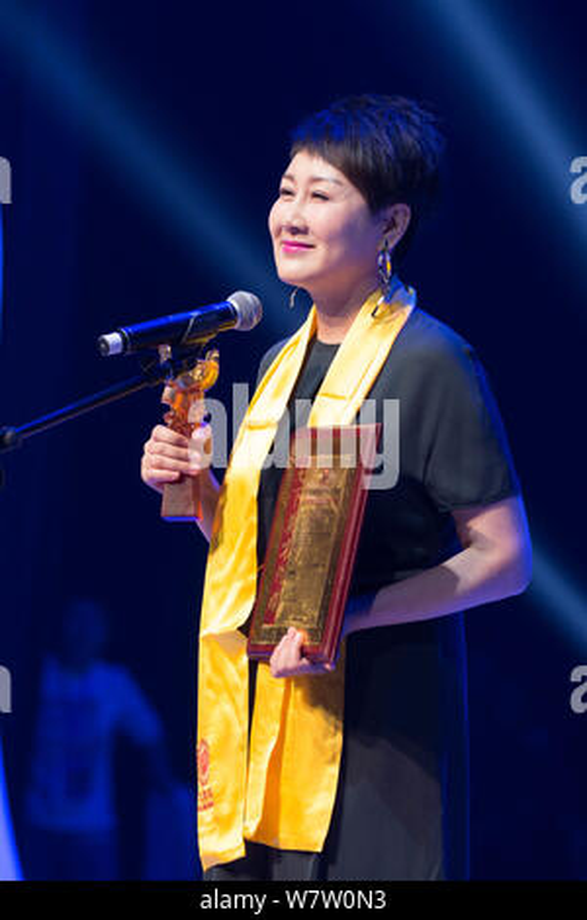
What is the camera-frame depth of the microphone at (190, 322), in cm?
499.2
